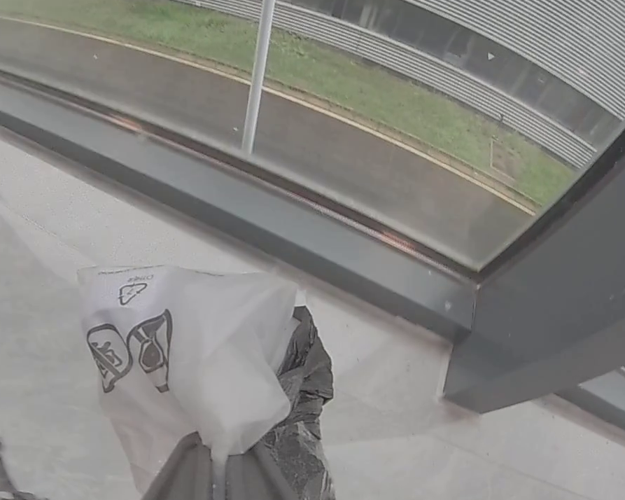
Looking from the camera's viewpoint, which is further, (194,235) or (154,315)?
(194,235)

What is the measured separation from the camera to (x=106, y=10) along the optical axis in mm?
353

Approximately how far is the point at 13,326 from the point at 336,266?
0.402m

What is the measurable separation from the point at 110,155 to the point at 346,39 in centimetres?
34.1

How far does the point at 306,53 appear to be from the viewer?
0.349 meters

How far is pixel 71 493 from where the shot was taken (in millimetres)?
277

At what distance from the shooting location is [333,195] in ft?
1.580

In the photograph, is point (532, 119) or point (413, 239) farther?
point (413, 239)

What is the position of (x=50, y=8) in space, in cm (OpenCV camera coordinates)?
(-34.2, -34.6, 35.8)

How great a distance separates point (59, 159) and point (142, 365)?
527mm

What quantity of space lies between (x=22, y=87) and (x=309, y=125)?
51.0 cm

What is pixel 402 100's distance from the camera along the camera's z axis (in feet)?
1.176

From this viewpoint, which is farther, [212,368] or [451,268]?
[451,268]

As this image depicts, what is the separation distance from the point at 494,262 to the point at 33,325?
0.571 metres

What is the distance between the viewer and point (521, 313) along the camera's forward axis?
0.375 meters

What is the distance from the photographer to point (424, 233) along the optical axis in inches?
18.76

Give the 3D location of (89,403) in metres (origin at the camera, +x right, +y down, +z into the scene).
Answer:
(-0.234, 0.173, 0.328)

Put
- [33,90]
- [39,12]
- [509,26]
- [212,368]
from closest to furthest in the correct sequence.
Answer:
[212,368], [509,26], [39,12], [33,90]

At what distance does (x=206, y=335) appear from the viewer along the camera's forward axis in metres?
0.092

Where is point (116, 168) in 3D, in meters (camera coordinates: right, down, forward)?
(-0.268, -0.116, 0.449)

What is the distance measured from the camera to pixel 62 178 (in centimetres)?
44.8

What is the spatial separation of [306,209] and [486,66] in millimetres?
268

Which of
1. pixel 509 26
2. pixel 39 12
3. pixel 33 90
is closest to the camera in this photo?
pixel 509 26
